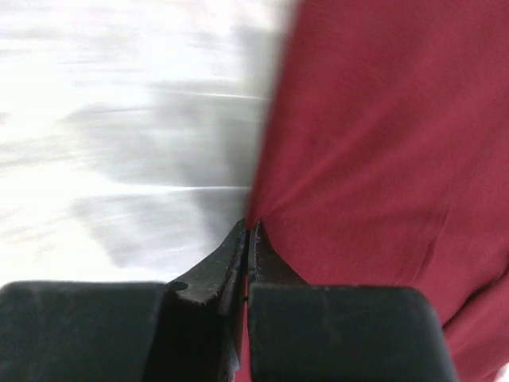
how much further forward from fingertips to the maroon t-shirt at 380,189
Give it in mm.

Approx. 16 millimetres

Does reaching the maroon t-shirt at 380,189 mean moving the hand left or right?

Right

